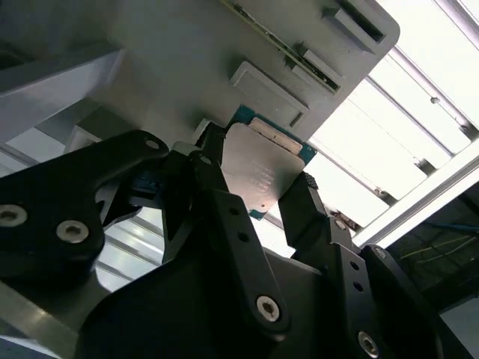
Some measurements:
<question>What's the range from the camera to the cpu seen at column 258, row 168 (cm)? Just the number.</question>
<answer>15.0</answer>
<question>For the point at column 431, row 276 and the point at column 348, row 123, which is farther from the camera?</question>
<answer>point at column 431, row 276</answer>
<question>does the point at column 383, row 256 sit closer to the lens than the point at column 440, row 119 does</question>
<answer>yes</answer>
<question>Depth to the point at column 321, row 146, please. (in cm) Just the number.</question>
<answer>23.7</answer>
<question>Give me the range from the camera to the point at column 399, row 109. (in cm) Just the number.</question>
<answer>22.1</answer>
